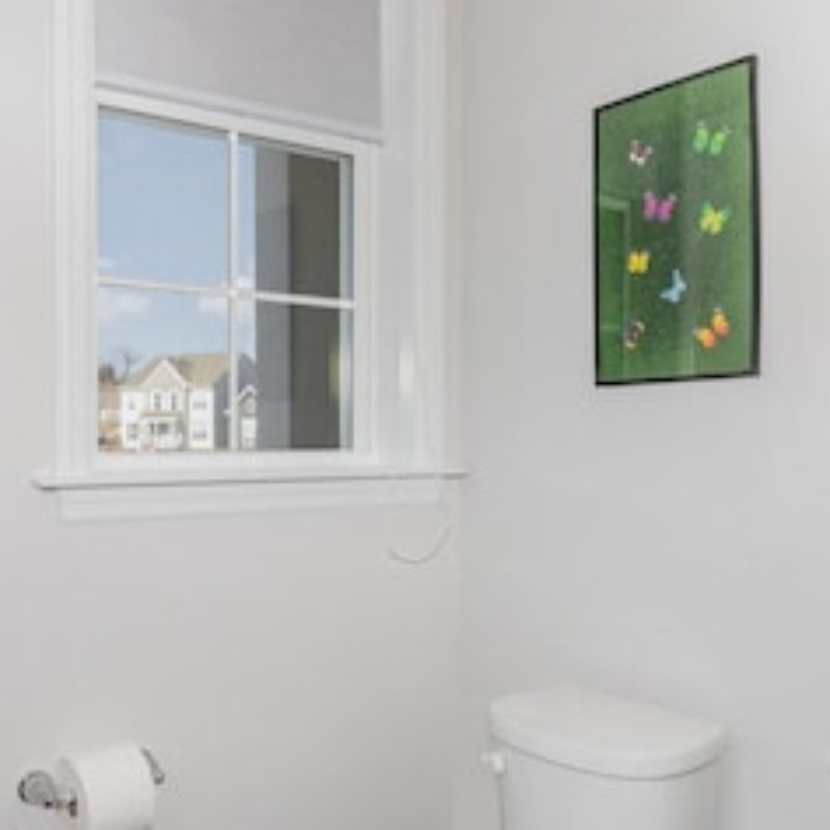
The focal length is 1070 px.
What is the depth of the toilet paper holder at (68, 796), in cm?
161.4
